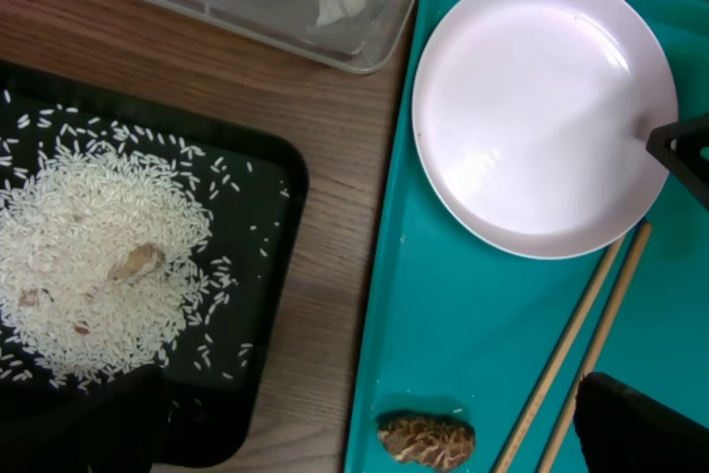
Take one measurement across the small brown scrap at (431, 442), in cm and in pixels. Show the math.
True size ≈ 6.2 cm
Opposite edges: (379, 438), (474, 446)
Size in pixels = sqrt((474 - 379)^2 + (446 - 438)^2) = 95 px
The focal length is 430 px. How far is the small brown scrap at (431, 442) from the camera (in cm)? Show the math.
Distance from the camera = focal length * true size / size in pixels = 430 * 6.2 / 95 = 28.1 cm
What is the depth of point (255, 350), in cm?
26.9
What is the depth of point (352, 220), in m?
0.279
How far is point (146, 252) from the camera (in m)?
0.249
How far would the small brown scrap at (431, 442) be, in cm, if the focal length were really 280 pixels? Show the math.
Distance from the camera = focal length * true size / size in pixels = 280 * 6.2 / 95 = 18.3 cm
